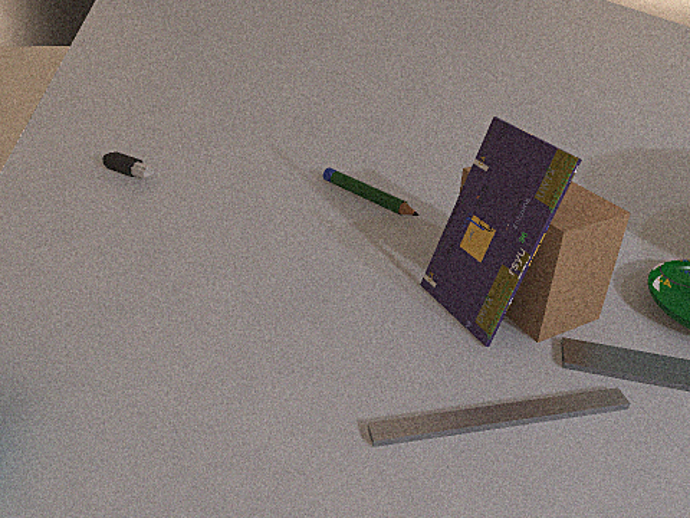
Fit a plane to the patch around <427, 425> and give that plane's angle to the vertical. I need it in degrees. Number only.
88
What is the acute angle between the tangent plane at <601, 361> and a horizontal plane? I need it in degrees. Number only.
1
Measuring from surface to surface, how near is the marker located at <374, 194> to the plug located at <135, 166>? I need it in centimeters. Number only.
14.7
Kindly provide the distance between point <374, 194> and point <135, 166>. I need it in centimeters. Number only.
20.9
